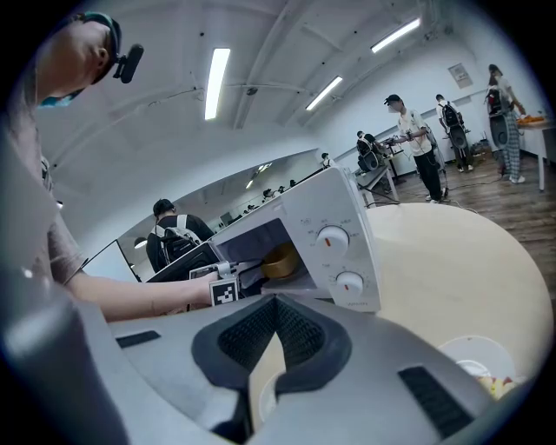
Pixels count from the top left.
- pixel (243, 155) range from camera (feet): 10.0
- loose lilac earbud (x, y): Not in view
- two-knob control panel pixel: (343, 260)
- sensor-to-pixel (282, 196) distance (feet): 0.6
